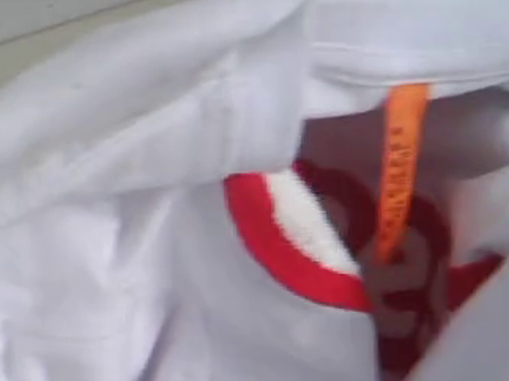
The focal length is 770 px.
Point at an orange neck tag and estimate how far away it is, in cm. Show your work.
Position in the image: (396, 164)
Edges: (378, 261), (411, 84)
Apparent size = sqrt((411 - 378)^2 + (261 - 84)^2) = 180 px
Actual size: about 5.5 cm
Distance = focal length * actual size / apparent size = 770 * 5.5 / 180 = 23.5 cm
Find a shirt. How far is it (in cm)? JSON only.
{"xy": [126, 321], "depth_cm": 24.6}
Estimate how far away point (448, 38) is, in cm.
22.0
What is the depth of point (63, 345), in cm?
23.4
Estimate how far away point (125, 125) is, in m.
0.166
